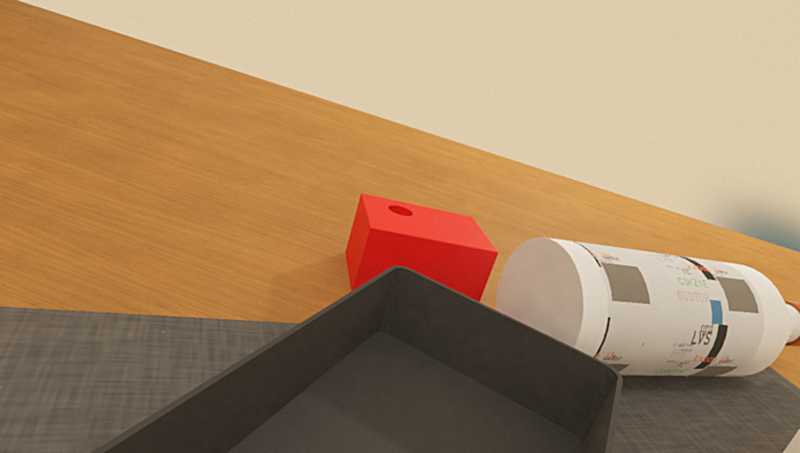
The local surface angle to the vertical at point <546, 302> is 0°.
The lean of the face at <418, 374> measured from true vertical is 90°.
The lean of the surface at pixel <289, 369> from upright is 0°.
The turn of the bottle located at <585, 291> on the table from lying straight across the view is 19°.
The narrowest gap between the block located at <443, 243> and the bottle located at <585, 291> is 0.3 inches.
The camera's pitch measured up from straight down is 69°.
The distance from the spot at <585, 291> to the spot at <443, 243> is 3.3 inches.
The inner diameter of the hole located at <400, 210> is 0.6 inches.
